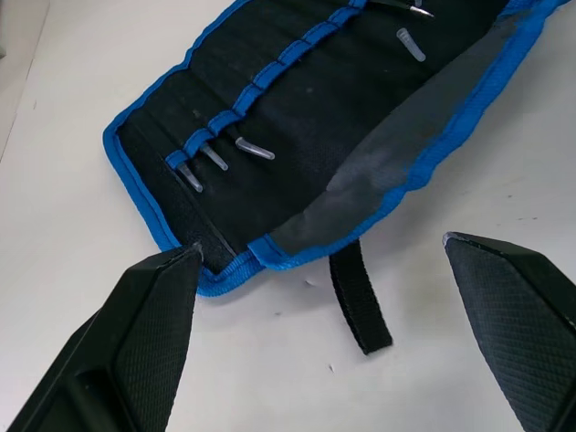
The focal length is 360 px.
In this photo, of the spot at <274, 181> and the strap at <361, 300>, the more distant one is the spot at <274, 181>.
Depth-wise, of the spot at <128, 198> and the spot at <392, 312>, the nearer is the spot at <392, 312>.
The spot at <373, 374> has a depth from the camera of 5 inches.
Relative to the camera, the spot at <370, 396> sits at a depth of 4 inches.
